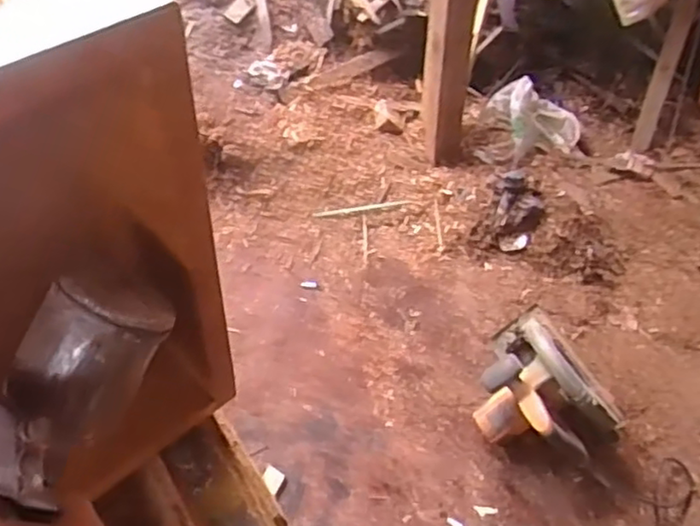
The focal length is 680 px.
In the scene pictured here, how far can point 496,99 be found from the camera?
6.101ft

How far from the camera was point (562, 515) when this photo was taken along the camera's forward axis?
4.274 ft

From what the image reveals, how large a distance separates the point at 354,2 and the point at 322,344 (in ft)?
3.236

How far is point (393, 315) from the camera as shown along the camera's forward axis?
159.7 cm

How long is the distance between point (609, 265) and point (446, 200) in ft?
1.369

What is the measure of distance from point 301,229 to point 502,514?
32.70 inches

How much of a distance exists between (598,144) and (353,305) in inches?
32.85

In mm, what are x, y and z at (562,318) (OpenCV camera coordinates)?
(477, 125, 1513)

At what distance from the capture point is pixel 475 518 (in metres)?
1.332

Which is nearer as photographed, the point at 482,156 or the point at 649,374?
the point at 649,374

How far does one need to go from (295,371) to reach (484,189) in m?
0.628

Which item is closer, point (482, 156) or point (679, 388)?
point (679, 388)

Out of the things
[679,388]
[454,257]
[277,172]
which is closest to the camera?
[679,388]

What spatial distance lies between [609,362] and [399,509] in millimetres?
536

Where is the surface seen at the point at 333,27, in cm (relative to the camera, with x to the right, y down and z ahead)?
(-4.9, -68.8, 197.7)

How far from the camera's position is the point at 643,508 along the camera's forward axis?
128.4 cm

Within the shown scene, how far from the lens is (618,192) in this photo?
1745 millimetres

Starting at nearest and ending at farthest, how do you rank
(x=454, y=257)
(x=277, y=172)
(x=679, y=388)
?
1. (x=679, y=388)
2. (x=454, y=257)
3. (x=277, y=172)

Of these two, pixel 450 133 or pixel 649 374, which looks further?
pixel 450 133

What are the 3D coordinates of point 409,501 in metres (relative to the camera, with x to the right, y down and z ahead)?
(0.119, 0.477, 1.352)

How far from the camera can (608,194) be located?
1722mm

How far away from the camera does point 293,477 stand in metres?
1.377

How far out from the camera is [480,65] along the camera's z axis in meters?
2.014
